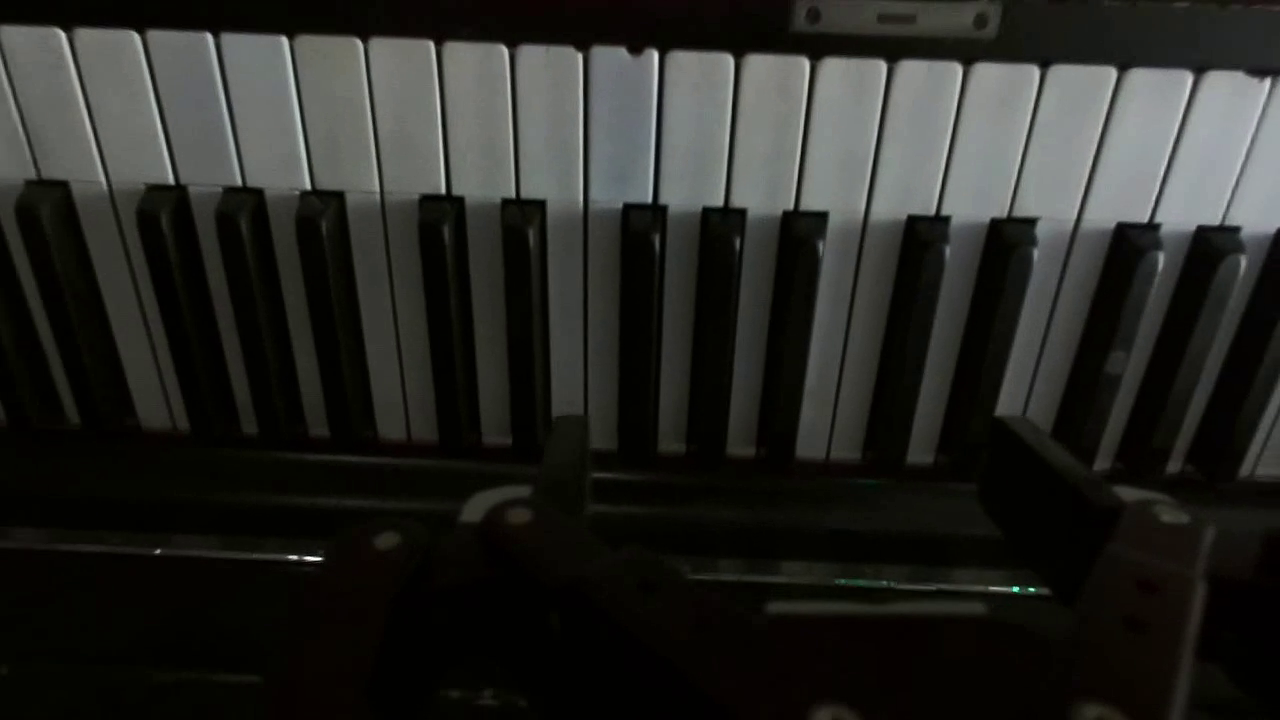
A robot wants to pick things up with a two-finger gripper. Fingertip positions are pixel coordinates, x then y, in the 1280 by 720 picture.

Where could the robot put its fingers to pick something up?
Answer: [[1079, 324], [1146, 330]]

